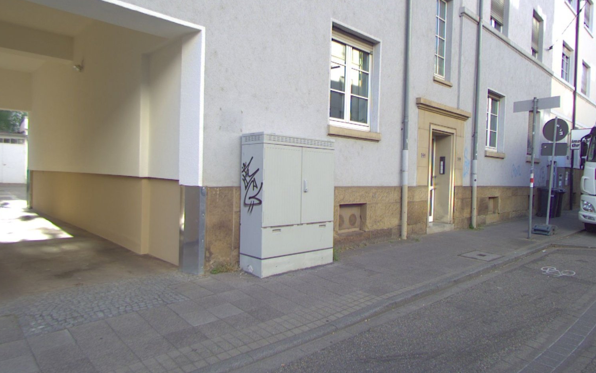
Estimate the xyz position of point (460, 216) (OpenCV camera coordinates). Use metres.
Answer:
(4.25, 0.75, 10.32)

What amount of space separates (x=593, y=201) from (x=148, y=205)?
11595mm

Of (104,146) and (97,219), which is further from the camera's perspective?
(97,219)

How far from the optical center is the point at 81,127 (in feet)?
27.7

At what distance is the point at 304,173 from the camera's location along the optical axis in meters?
5.60

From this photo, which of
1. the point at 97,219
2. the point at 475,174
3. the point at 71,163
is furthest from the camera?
the point at 475,174

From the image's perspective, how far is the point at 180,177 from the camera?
5329 millimetres

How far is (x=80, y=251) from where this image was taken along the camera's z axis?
6297 mm

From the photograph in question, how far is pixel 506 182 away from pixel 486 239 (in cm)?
482

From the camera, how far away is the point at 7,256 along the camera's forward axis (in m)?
5.77

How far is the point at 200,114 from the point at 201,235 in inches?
59.2

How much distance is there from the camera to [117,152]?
272 inches

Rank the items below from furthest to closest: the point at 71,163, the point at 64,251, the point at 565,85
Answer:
the point at 565,85, the point at 71,163, the point at 64,251

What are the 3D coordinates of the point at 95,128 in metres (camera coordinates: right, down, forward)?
(-4.01, -1.11, 7.77)

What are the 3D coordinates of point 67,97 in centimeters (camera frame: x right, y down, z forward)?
(-546, -203, 926)

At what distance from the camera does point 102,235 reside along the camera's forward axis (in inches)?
299

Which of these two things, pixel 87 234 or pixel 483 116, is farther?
pixel 483 116

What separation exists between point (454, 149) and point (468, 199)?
1.44 m

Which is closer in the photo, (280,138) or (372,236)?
(280,138)

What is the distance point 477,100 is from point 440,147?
71.9 inches

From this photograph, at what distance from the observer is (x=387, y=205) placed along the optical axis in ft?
26.2

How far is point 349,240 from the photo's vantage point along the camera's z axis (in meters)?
7.16

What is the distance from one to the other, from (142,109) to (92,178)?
2903mm
